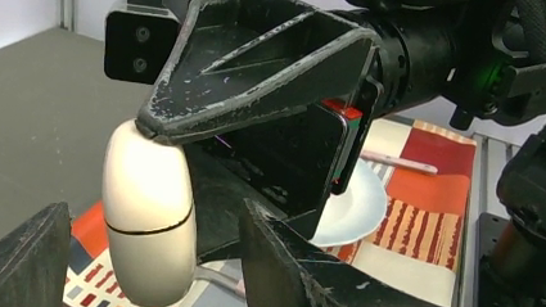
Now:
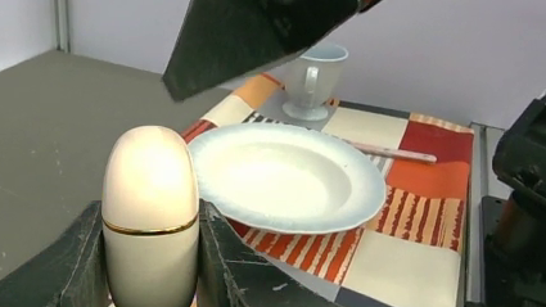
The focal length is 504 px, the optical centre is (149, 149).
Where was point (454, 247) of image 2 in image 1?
[449, 265]
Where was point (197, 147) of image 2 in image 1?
hidden
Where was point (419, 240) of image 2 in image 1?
[415, 256]
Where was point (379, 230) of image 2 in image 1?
[377, 243]
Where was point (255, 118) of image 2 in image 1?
hidden
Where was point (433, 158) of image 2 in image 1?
[434, 169]
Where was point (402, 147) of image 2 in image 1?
[404, 155]
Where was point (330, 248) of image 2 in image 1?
hidden
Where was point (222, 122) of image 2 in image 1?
hidden
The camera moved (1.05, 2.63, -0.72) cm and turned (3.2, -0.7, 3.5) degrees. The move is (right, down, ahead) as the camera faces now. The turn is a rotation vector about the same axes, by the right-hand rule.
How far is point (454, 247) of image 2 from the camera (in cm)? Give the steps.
In image 1: (449, 265)
Lens distortion: small
Without the rotation = (449, 265) rotated by (-3.2, 0.7, -3.5) degrees = (469, 277)
Shift in y = 277 - 247 = 30 px
Pixels from centre = 277 - 149 = 128 px
Depth = (focal length × move down - pixels from centre × move ahead) / shift = (504 × 2.63 - 128 × (-0.72)) / 30 = (1325.52 - (-92.16)) / 30 = 1417.68 / 30 = 47.3 cm
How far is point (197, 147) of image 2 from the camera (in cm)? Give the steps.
In image 1: hidden, so can't triangulate
Depth ≈ 56.5 cm
